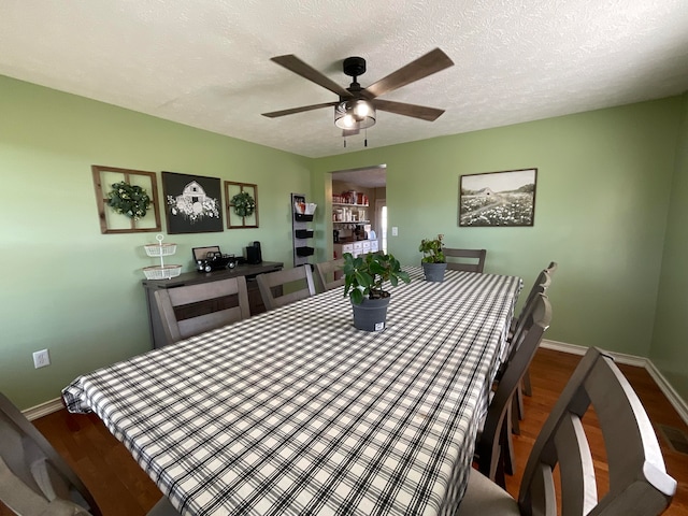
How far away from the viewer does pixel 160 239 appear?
2.49 metres

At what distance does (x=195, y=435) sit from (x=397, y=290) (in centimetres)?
143

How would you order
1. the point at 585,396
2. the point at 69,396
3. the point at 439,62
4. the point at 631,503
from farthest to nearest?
1. the point at 439,62
2. the point at 69,396
3. the point at 585,396
4. the point at 631,503

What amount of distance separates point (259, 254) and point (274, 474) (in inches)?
111

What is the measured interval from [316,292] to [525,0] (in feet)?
6.02

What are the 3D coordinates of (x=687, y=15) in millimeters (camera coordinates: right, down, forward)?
(1567, -1106, 1305)

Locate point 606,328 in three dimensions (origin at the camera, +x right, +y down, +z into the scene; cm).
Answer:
(235, 63, 255)

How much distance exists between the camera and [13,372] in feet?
6.08

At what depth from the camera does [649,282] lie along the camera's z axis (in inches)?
92.7

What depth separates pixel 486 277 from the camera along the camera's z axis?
2297 millimetres

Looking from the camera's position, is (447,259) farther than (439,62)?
Yes

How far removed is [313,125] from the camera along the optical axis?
2.70 metres

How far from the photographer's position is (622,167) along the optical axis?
2361 millimetres

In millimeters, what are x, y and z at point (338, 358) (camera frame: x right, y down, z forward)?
(-20, 347, 986)

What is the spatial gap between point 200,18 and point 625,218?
3.29 m

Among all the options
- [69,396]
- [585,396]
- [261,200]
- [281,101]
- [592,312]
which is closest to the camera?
[585,396]

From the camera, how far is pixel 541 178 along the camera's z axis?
267cm

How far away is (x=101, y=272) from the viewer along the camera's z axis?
2.20 meters

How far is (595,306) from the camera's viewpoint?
2578mm

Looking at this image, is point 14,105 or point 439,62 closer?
point 439,62

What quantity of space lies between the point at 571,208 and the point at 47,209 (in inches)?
162

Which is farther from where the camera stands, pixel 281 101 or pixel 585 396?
pixel 281 101

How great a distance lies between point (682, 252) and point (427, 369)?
2395 mm
